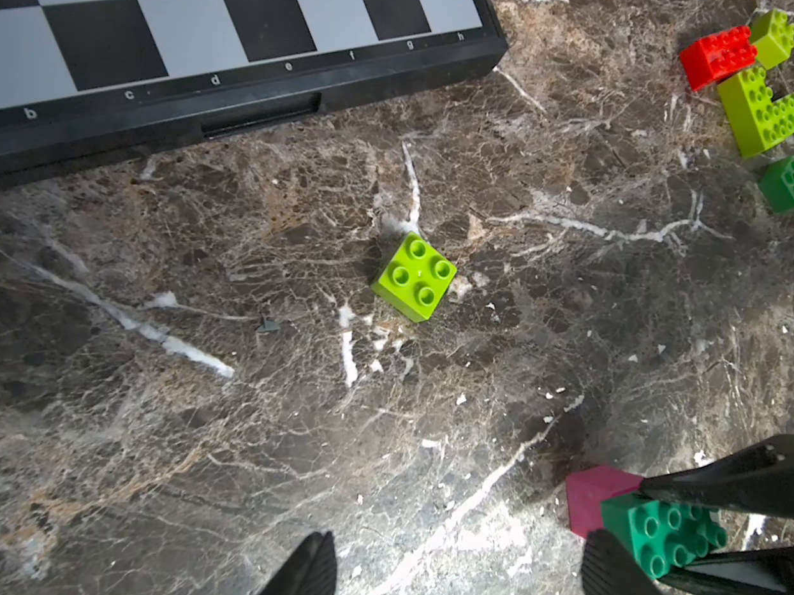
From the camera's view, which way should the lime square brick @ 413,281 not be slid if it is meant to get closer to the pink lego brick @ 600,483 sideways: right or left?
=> left
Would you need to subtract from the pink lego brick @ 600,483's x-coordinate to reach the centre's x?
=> yes
